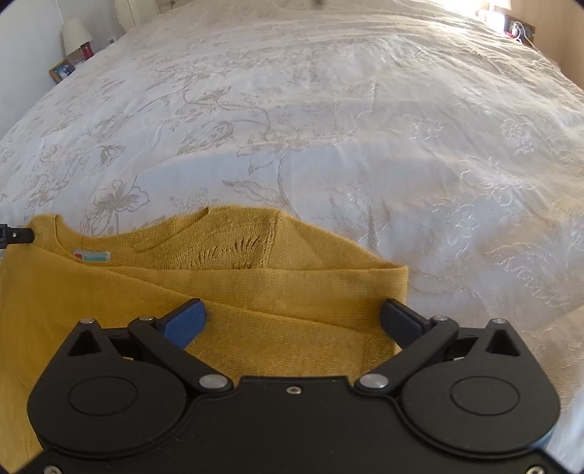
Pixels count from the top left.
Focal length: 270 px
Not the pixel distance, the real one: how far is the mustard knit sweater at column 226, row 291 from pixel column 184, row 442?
Around 11.1 cm, point to point.
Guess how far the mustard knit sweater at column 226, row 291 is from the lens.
It's about 14.6 cm away.
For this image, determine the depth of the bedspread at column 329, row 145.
About 20.3 cm from the camera.
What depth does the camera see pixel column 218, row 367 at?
12.6 cm.
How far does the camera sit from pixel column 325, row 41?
Somewhere near 40.1 cm.
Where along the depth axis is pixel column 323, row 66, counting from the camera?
Roughly 31.9 cm.
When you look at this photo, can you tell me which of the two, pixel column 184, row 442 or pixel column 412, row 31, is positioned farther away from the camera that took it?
Pixel column 412, row 31, it's more distant.
